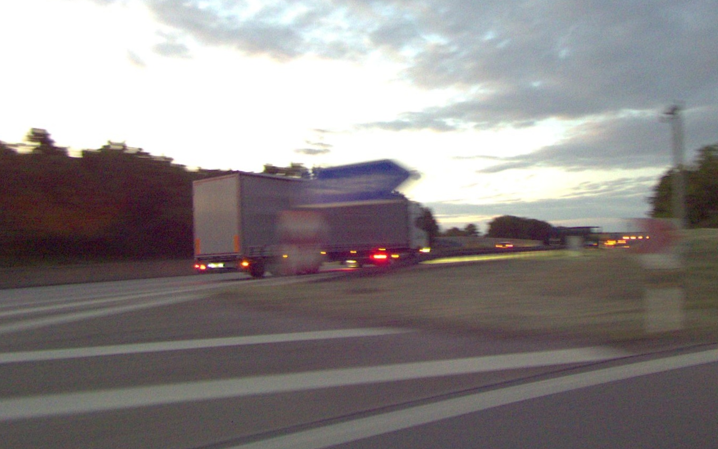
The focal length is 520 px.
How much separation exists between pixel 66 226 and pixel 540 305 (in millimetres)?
53063

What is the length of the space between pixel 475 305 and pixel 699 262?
6740 mm

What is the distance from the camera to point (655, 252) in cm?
756

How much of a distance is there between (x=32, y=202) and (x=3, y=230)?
517 cm

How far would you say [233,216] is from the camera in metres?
18.8

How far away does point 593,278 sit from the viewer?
12.3m

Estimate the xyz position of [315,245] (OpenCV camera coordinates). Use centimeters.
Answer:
(-86, 39, 1029)

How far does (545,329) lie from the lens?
7.38m

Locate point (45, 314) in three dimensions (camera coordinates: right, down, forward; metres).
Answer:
(-5.40, 1.49, 9.10)

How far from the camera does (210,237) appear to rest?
1795 centimetres

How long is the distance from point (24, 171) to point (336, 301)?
52.5 m

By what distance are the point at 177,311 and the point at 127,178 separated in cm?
5527

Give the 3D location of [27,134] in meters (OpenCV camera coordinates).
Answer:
(-35.45, -9.27, 56.55)

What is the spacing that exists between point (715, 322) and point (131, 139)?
73714 mm

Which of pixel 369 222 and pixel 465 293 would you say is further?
pixel 369 222

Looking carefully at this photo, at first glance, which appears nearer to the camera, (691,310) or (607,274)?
(691,310)

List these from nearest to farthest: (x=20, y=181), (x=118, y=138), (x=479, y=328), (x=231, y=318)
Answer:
(x=479, y=328) → (x=231, y=318) → (x=20, y=181) → (x=118, y=138)

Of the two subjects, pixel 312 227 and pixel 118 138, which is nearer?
pixel 312 227

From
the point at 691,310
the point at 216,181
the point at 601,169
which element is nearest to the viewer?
the point at 601,169

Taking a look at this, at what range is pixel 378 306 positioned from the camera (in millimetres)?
9206

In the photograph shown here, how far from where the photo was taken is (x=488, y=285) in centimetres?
1320

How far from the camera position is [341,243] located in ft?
80.6

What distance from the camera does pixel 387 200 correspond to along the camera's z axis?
11.3 meters
